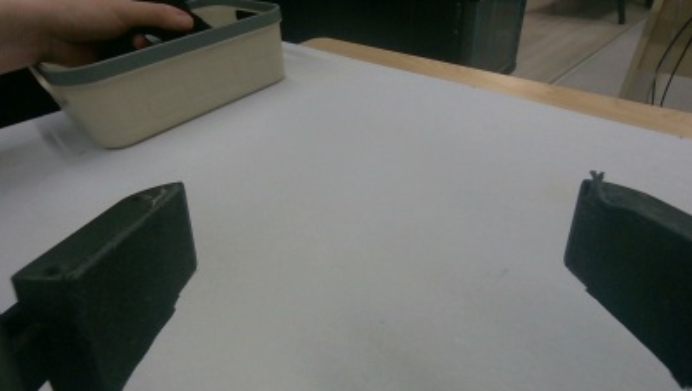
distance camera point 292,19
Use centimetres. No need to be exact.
~148 cm
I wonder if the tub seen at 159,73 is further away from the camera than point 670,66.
no
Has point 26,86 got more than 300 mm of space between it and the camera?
yes
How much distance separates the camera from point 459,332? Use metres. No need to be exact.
~0.20 m
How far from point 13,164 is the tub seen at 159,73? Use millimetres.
~187 mm
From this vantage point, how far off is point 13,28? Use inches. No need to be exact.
~13 in
